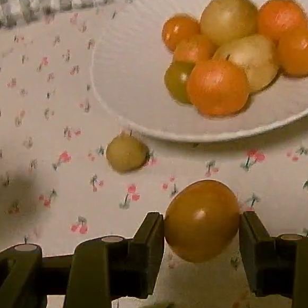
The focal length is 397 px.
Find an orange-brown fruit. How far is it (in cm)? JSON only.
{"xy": [202, 229], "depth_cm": 13.6}
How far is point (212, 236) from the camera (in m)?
0.137
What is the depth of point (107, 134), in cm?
31.5
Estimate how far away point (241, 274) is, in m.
0.215
